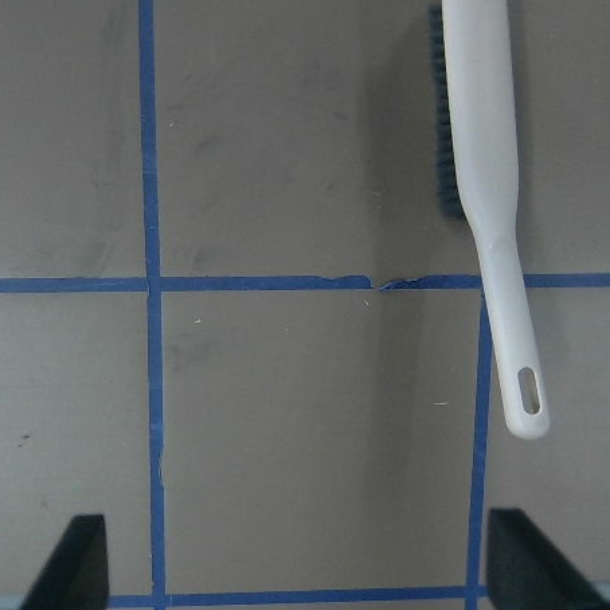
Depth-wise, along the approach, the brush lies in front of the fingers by 22.7 centimetres.
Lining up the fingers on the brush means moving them 12.5 centimetres to the right and 14.8 centimetres up.
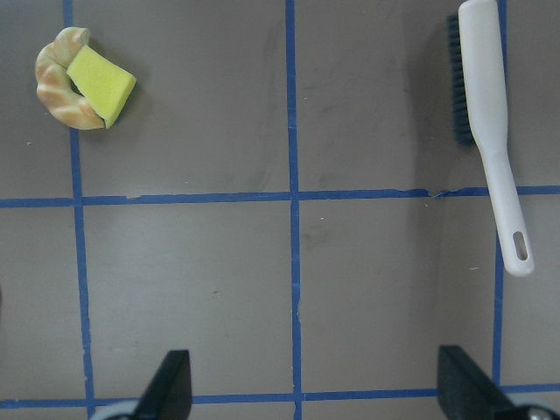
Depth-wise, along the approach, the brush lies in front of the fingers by 25.9 centimetres.
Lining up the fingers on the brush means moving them 18.0 centimetres to the right and 20.4 centimetres up.
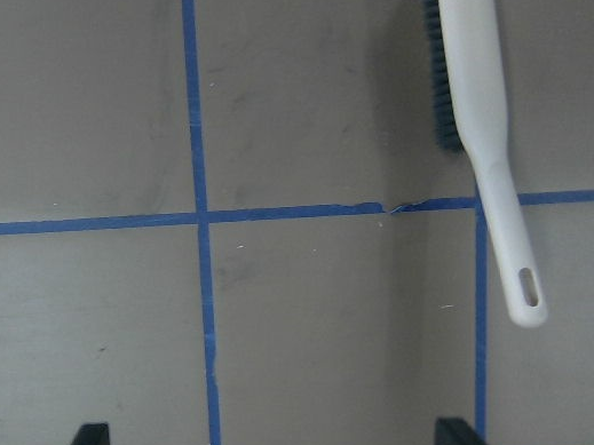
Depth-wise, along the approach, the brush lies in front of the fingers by 23.9 centimetres.
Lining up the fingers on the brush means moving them 16.3 centimetres to the right and 13.7 centimetres up.
